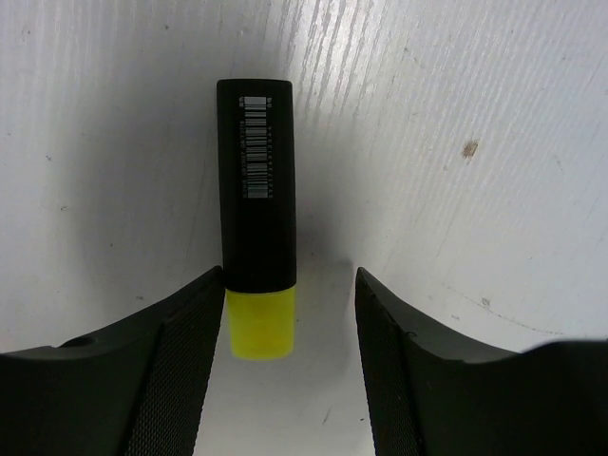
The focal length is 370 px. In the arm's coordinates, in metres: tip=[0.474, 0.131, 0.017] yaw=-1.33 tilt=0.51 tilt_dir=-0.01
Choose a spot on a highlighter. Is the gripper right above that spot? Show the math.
Highlighter: pixel (254, 106)
Going straight down, the gripper lands at: (288, 275)
Error right in the image ≈ -0.011 m
Error up in the image ≈ 0.064 m
Image right, in the arm's axes = (cos(yaw), sin(yaw)) = (cos(-1.33), sin(-1.33)) = (0.238, -0.971)
Image up, in the arm's axes = (-sin(yaw), cos(yaw)) = (0.971, 0.238)
Move = error right * image right + error up * image up = -0.011 * (0.238, -0.971) + 0.064 * (0.971, 0.238) = (0.060, 0.026) m
New position = tip + move = (0.474, 0.131) + (0.060, 0.026) = (0.534, 0.157) m
Length of the move = sqrt(0.060^2 + 0.026^2) = 0.065 m
Lined up (within 0.02 m)? 0.065 >= 0.02, so no
